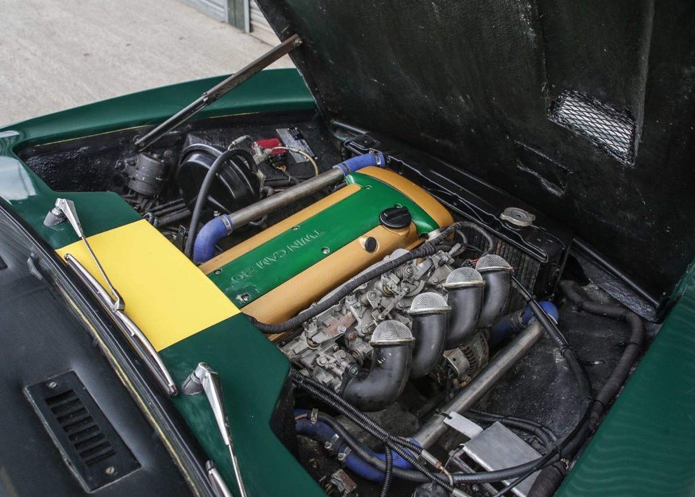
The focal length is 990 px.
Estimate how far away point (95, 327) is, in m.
1.545
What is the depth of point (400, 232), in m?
1.982
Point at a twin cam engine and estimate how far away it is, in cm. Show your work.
Position in the image: (369, 290)
Endpoints: (202, 265), (500, 313)
Span in the image = √((500 - 202)² + (313 - 265)²) = 302 px
Physical span ≈ 56.0 cm
Distance from the camera = focal length · physical span / span in the image = 990 · 56.0 / 302 = 183.6 cm
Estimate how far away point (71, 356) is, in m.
1.526
